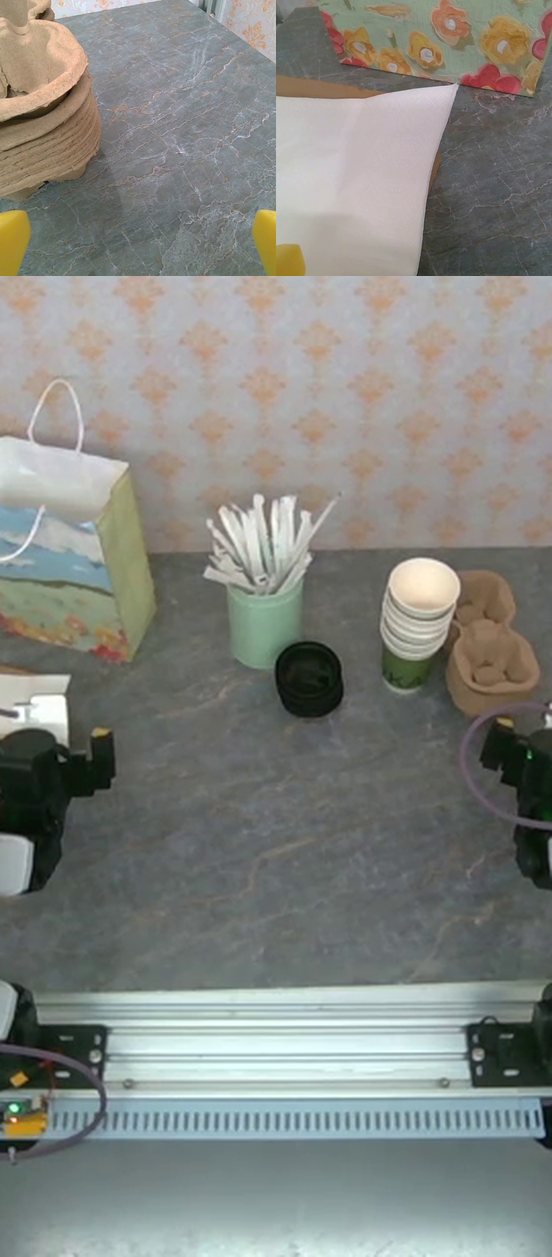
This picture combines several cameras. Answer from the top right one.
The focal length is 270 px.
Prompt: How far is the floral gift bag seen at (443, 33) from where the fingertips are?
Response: 19.4 cm

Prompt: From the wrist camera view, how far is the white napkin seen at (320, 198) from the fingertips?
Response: 7.9 cm

